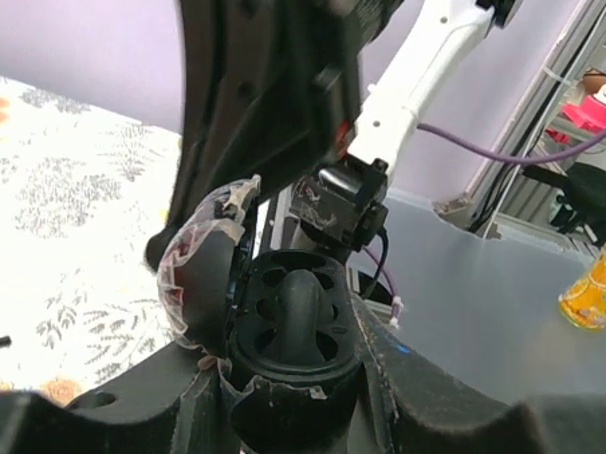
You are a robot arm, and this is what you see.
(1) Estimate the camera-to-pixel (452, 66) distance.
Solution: 493 millimeters
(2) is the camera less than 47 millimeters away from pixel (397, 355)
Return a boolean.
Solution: false
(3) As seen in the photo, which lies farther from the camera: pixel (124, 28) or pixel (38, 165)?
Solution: pixel (124, 28)
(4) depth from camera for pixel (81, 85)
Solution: 743 millimeters
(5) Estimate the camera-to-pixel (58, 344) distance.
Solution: 395 millimeters
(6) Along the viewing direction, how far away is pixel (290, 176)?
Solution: 253 millimeters
